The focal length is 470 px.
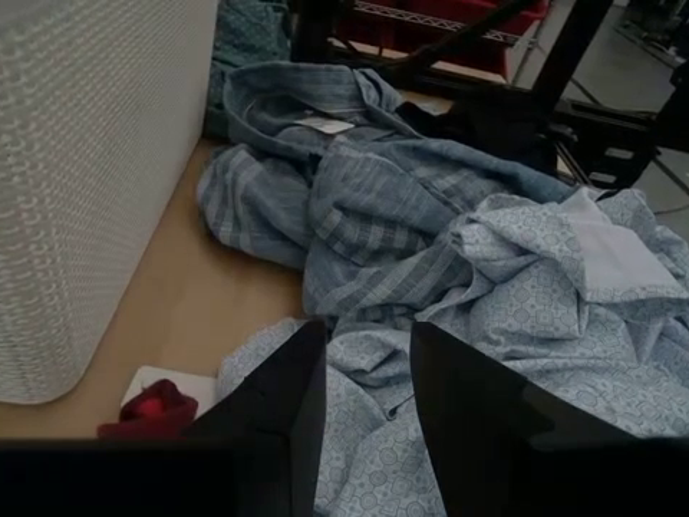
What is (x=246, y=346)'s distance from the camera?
0.272 m

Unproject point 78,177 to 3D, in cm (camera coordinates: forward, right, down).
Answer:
(18.3, -10.8, -3.3)

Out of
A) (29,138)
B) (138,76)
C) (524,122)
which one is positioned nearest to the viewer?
(29,138)

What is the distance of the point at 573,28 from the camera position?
66.8 centimetres

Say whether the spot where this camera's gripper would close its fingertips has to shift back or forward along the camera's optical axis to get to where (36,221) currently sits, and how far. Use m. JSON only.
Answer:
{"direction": "forward", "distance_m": 0.051}

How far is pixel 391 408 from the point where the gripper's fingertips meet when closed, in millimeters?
127

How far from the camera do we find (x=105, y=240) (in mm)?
235

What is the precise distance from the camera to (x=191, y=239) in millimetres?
345

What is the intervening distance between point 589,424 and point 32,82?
0.164 m

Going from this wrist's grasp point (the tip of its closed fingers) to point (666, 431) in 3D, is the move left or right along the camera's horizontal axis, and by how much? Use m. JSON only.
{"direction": "right", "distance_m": 0.116}

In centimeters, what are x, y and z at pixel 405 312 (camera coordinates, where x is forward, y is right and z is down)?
(27.8, 3.6, 3.2)

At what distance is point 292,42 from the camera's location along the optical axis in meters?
0.652

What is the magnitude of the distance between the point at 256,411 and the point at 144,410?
179mm

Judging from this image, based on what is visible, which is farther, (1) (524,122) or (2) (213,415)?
(1) (524,122)

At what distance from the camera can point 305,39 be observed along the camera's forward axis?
25.58 inches

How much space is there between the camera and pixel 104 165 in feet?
0.689

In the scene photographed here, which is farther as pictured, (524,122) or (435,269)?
(524,122)

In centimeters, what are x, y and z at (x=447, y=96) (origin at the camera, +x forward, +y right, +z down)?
(70.7, 15.4, -24.4)

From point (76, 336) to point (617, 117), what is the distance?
838 mm

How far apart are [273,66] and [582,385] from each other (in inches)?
13.96

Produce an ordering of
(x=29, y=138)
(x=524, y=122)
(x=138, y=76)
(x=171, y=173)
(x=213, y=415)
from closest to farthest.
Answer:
(x=213, y=415), (x=29, y=138), (x=138, y=76), (x=171, y=173), (x=524, y=122)

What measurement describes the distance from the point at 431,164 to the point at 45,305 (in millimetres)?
260

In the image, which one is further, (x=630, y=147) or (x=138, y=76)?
(x=630, y=147)

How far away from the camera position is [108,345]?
0.262m

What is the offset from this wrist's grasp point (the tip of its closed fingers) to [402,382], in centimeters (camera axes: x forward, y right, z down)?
(12.9, 2.4, 4.3)

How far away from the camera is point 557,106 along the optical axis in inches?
29.38

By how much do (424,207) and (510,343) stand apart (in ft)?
0.344
